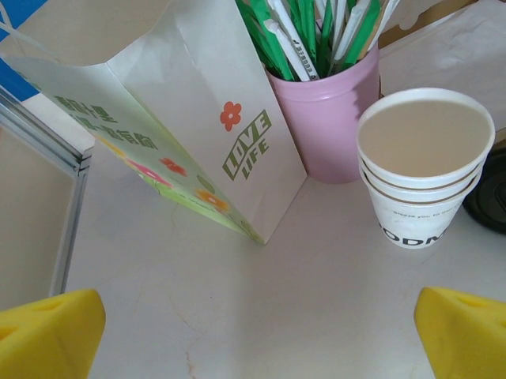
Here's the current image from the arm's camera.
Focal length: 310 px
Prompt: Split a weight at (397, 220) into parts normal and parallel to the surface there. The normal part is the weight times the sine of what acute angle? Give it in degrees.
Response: 7

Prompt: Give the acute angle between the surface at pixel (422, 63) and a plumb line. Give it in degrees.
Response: 86

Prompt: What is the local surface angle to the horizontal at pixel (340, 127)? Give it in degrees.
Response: 89

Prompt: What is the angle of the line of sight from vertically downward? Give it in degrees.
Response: 40

